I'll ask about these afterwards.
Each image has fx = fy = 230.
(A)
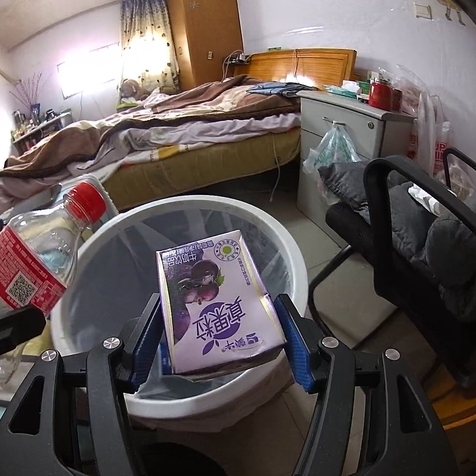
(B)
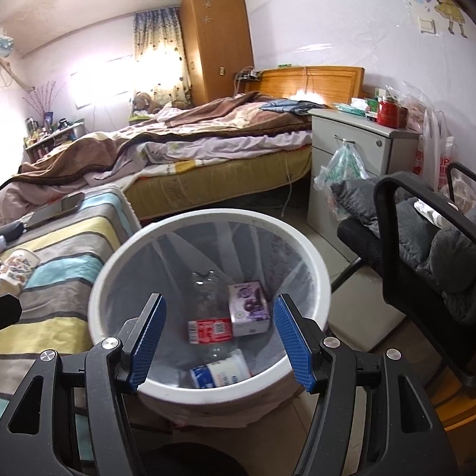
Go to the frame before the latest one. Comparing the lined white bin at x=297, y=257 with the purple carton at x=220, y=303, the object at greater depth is the lined white bin.
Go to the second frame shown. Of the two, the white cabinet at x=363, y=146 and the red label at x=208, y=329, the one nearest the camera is the red label.
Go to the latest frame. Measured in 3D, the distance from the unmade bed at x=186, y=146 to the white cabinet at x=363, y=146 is 67.8 centimetres.
